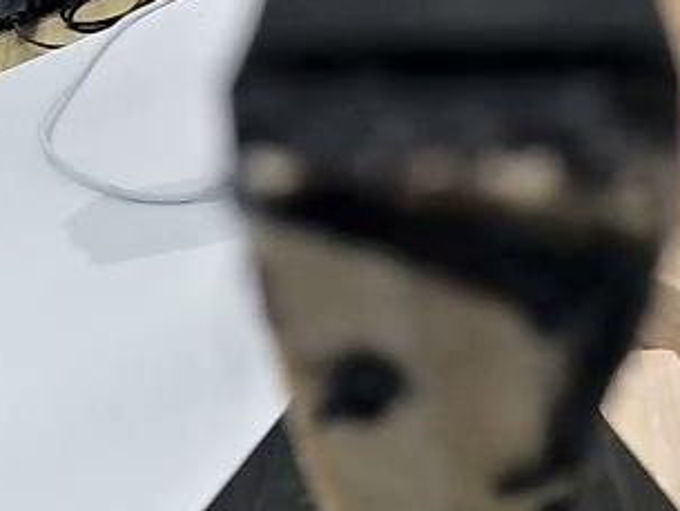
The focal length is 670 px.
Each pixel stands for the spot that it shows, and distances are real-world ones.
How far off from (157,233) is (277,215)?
8.30 inches

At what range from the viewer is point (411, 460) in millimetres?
43

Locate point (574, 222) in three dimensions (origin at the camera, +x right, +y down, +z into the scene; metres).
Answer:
(0.012, -0.002, 0.033)

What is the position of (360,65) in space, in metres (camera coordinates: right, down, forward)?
(0.001, -0.010, 0.037)

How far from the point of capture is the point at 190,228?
0.234m

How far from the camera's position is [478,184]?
3.3 cm

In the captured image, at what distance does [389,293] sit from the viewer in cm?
3.6

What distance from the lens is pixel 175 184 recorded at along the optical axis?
0.830ft

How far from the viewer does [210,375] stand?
18.9cm

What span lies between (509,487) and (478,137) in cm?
2.4

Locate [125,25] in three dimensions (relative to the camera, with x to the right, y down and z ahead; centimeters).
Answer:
(-9.6, -10.4, 34.5)

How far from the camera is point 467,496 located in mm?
44

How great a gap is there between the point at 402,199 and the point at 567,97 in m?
0.011

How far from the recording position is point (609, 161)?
0.109 feet

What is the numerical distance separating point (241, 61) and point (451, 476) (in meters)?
0.028

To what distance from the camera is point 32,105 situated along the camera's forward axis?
32.1cm
